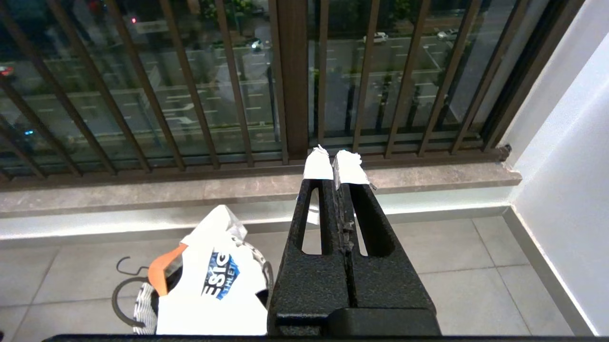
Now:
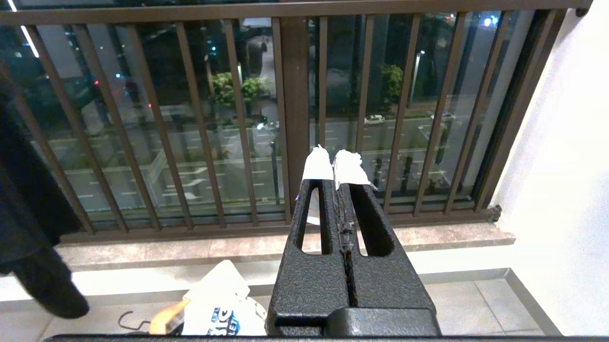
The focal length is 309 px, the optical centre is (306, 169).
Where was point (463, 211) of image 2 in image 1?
[470, 151]
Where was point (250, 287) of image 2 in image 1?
[247, 226]
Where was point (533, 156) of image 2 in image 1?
[558, 92]
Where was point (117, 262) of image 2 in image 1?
[110, 205]
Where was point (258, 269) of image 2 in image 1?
[254, 209]
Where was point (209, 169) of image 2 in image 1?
[195, 107]
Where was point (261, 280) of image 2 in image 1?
[259, 219]
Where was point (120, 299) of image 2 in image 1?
[119, 236]
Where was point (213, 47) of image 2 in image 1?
out of view
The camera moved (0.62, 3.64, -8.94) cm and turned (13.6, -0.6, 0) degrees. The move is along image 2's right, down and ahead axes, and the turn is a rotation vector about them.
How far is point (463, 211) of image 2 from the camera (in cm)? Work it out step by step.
In image 1: (470, 151)
Lens distortion: small
Without the rotation = (470, 151) rotated by (-13.6, 0.6, 0) degrees = (477, 225)
Parallax in x = 477 - 463 = 14 px
Pixels from centre = 477 - 306 = 171 px
Depth = (focal length * move right - pixels from centre * move ahead) / parallax = (309 * 0.62 - 171 * (-8.94)) / 14 = (191.58 - (-1528.74)) / 14 = 1720.32 / 14 = 122.9 cm
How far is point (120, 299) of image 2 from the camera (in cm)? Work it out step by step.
In image 1: (119, 236)
Lens distortion: small
Without the rotation = (119, 236) rotated by (-13.6, 0.6, 0) degrees = (108, 318)
Parallax in y = 318 - 299 = 19 px
Pixels from centre = 318 - 169 = 149 px
Depth = (focal length * move down - pixels from centre * move ahead) / parallax = (309 * 3.64 - 149 * (-8.94)) / 19 = (1124.76 - (-1332.06)) / 19 = 2456.82 / 19 = 129.3 cm
